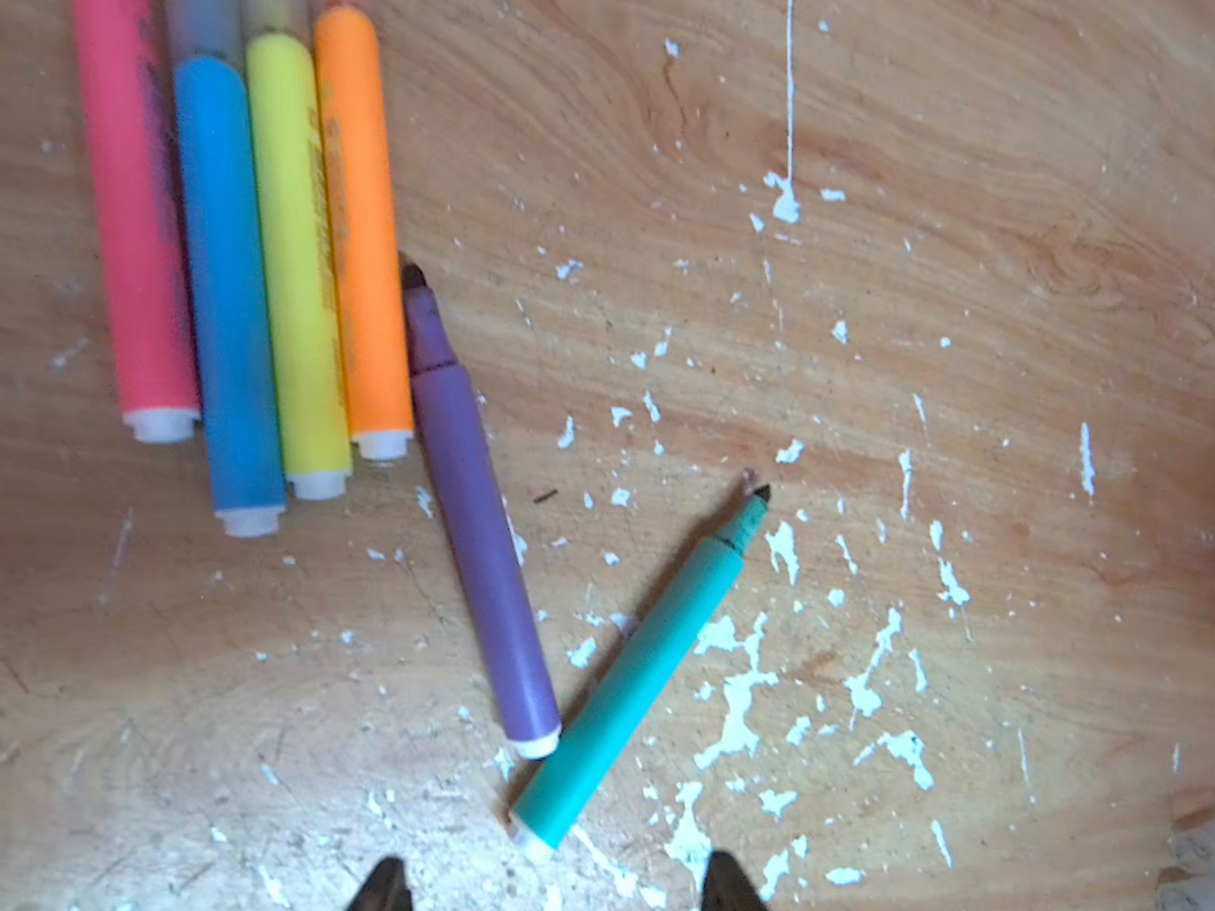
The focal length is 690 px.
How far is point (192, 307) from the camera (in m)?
0.155
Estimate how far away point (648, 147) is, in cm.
20.7
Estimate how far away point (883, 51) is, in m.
0.242
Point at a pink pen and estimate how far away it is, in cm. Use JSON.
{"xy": [129, 142], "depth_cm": 14.5}
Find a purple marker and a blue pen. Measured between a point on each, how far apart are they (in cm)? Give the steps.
Purple marker: at (440, 384), depth ≈ 17.1 cm
Blue pen: at (190, 33), depth ≈ 15.0 cm
Difference across the image ≈ 8.6 cm
Depth difference = 17.1 − 15.0 = 2.1 cm
Total distance = √(difference across the image² + depth difference²) = √(8.6² + 2.1²) = 8.9 cm
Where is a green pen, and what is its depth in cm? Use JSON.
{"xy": [549, 807], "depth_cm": 18.4}
